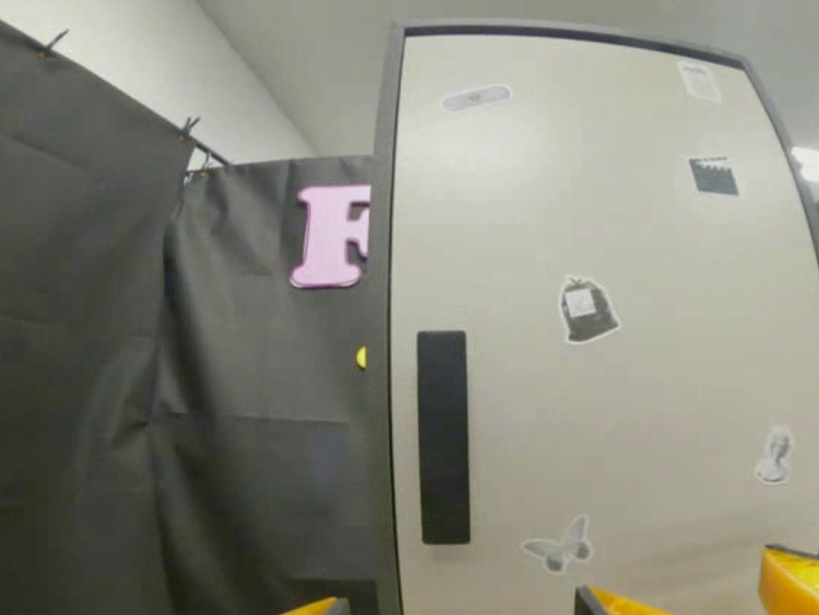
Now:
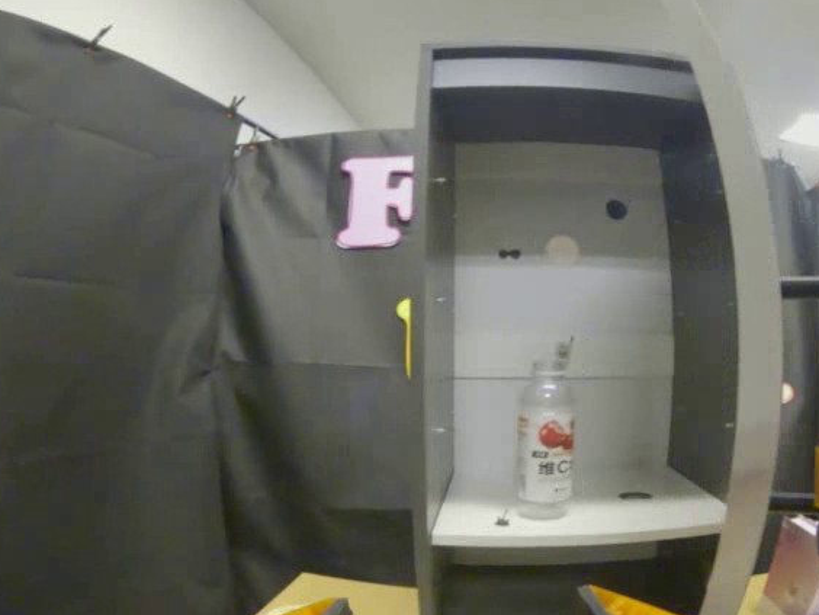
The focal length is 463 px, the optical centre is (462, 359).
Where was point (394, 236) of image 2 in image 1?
[353, 274]
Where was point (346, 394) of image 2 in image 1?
[299, 451]
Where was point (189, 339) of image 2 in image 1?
[124, 386]
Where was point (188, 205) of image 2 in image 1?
[130, 233]
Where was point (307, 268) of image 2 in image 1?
[256, 309]
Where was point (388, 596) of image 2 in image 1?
out of view
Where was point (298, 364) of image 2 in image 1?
[245, 418]
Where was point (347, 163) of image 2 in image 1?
[305, 192]
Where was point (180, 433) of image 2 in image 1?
[114, 492]
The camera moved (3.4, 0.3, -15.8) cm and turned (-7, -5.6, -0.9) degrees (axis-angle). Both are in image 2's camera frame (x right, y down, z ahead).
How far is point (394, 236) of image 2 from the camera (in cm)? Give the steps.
In image 1: (353, 274)
Lens distortion: too large to triangulate
Depth by eye ≈ 150.1 cm
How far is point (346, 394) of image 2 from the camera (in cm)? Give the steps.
In image 1: (299, 451)
Lens distortion: too large to triangulate
Depth by eye ≈ 133.7 cm
